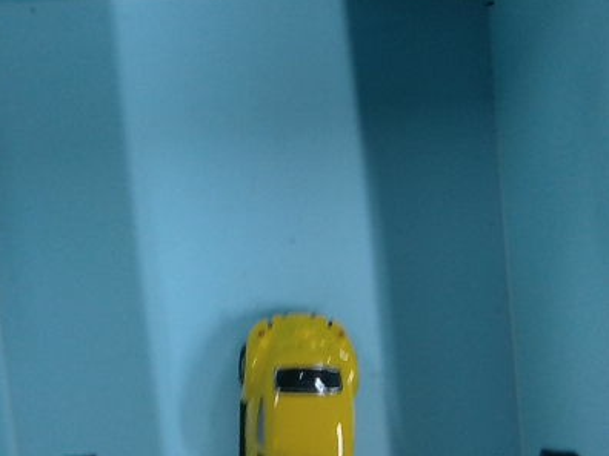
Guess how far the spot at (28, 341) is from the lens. Maybe 28.6 centimeters.
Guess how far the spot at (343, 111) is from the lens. Maybe 30.1 centimeters.
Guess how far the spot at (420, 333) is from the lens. Maybe 31.5 centimeters.
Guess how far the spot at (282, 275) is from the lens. Maybe 30.2 centimeters.
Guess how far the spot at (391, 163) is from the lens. Maybe 30.6 centimeters.
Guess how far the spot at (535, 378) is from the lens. Maybe 31.1 centimeters.
